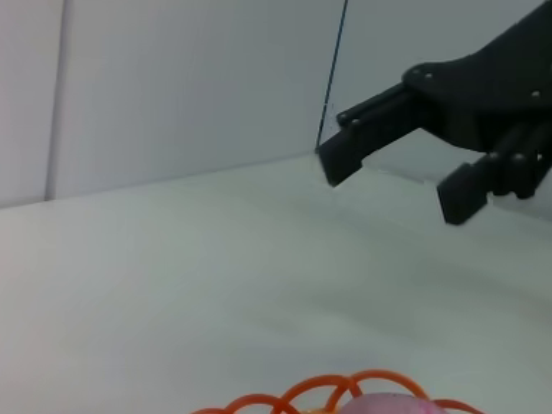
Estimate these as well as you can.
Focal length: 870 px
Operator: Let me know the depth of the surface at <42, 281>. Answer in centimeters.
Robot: ~50.5 centimeters
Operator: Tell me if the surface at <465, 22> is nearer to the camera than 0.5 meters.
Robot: no
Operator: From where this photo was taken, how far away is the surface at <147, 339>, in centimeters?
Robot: ~45.3 centimeters
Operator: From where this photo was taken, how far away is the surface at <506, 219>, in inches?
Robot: ~32.9 inches
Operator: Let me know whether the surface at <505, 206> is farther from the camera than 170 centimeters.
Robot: no
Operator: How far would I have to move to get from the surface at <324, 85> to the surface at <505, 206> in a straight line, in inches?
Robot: ~9.0 inches
